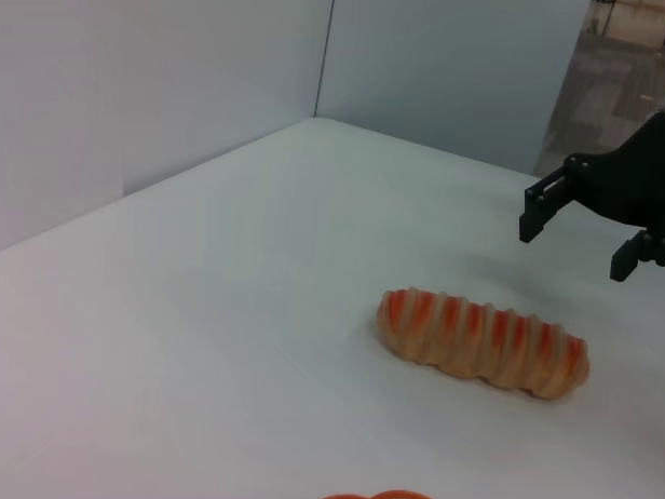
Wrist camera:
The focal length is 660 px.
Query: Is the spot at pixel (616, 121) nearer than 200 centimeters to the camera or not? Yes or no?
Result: No.
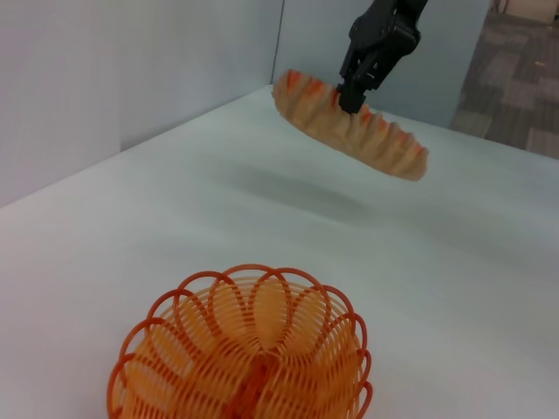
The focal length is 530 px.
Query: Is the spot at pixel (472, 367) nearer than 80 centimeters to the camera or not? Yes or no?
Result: Yes.
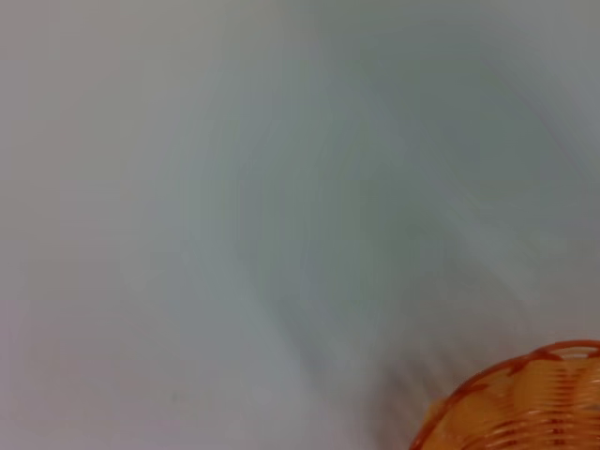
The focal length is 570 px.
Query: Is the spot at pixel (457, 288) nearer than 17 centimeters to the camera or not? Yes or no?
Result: No.
